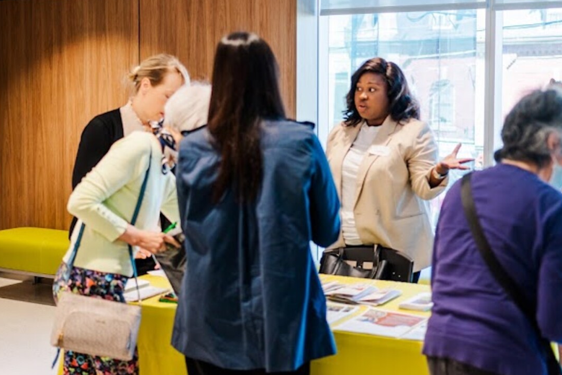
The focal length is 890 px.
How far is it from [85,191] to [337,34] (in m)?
4.10

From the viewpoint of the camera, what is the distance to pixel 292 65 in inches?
256

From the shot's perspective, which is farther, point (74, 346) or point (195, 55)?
point (195, 55)

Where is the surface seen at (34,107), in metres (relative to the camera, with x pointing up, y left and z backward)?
(0.70, 2.16, -7.81)

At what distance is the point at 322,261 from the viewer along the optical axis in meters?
3.95

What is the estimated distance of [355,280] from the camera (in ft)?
12.1

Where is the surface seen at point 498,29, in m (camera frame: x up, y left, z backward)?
(1.07, -1.48, -6.01)

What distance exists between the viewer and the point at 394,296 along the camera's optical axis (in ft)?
11.0

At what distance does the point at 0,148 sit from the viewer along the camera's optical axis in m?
8.09

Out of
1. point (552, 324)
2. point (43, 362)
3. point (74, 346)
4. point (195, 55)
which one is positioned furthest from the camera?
point (195, 55)

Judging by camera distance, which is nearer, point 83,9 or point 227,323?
point 227,323

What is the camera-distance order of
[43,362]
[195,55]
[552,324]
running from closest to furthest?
1. [552,324]
2. [43,362]
3. [195,55]

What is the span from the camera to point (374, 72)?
12.8ft

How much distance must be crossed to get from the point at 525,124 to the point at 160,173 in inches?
52.8

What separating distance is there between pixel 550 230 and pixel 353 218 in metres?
1.79

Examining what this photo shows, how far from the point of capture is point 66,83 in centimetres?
760

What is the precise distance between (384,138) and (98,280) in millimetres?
1478

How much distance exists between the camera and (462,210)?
228 centimetres

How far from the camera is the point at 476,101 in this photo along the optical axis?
6.17m

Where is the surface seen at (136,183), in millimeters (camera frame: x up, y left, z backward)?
(16, 496, -3059)

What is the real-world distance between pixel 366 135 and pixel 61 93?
4322 mm

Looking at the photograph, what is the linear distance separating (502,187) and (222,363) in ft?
3.07

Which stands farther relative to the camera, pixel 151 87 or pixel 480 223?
pixel 151 87
